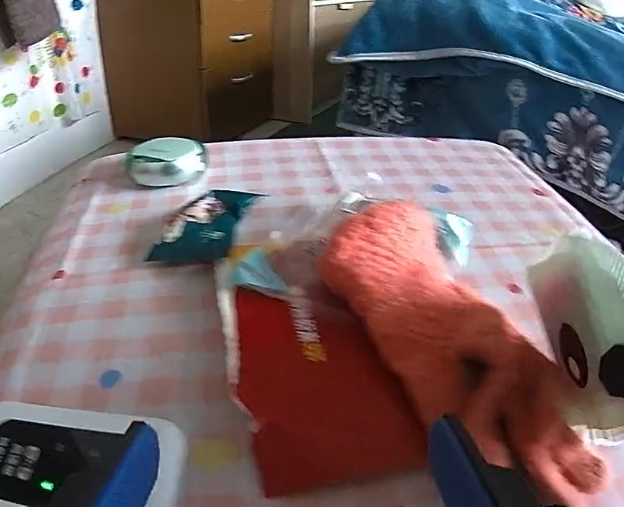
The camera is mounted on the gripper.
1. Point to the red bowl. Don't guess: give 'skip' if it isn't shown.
skip
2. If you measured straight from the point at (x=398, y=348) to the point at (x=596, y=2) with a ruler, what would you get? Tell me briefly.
Around 210.8 cm, point to point.
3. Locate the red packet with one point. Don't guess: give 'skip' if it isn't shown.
(x=326, y=400)
